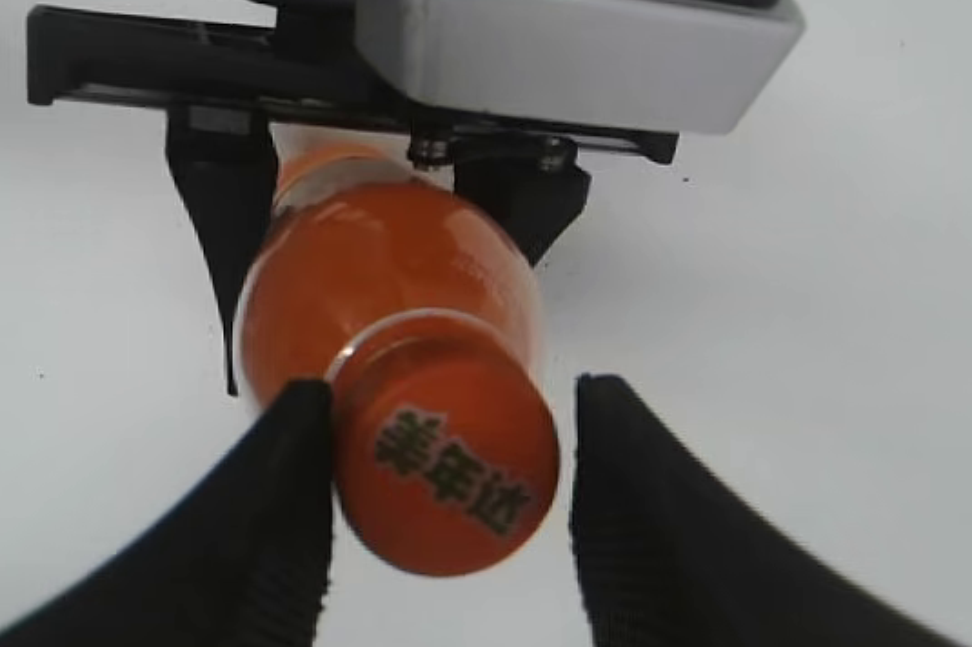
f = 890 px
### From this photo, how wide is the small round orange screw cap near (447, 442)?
Close to 2.8 centimeters.

